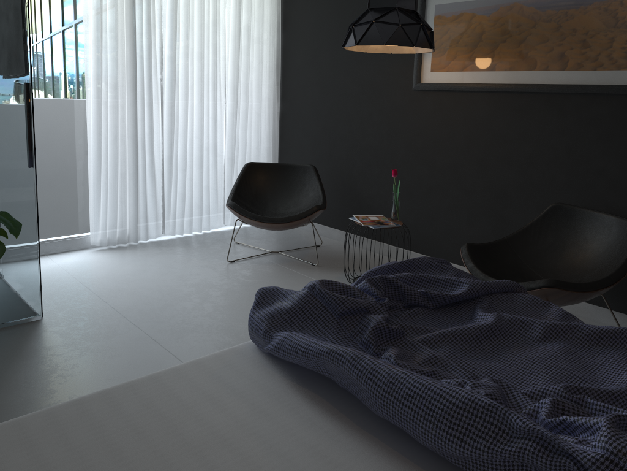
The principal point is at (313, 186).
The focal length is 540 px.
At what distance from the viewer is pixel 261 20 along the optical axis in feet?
16.2

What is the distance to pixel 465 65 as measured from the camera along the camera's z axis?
12.2 ft

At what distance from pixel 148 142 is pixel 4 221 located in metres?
2.06

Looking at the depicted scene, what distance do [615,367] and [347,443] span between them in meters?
0.82

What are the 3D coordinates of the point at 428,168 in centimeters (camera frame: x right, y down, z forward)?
(85, -14, 402)

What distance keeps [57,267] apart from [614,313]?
361 centimetres

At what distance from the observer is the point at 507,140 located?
11.6ft

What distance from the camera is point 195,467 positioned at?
1.20 m

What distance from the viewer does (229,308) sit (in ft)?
10.5

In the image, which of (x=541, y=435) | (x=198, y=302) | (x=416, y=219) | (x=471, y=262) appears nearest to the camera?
(x=541, y=435)

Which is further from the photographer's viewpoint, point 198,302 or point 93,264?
point 93,264

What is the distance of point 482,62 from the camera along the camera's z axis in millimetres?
3616

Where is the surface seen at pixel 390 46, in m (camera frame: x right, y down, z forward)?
(0.53, -0.97, 3.73)

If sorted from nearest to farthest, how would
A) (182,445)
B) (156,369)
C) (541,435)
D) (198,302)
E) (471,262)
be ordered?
(541,435) → (182,445) → (156,369) → (471,262) → (198,302)

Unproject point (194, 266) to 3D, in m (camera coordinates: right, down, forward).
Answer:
(-0.87, 0.58, 3.95)

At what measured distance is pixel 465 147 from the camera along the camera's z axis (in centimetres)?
378

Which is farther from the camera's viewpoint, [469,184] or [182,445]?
[469,184]

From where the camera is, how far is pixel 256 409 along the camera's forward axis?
1.43m

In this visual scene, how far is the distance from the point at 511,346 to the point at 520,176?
2.05m

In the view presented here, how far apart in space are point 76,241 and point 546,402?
384 cm

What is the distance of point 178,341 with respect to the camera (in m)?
2.76

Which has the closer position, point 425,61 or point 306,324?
point 306,324

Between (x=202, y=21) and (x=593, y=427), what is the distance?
13.9ft
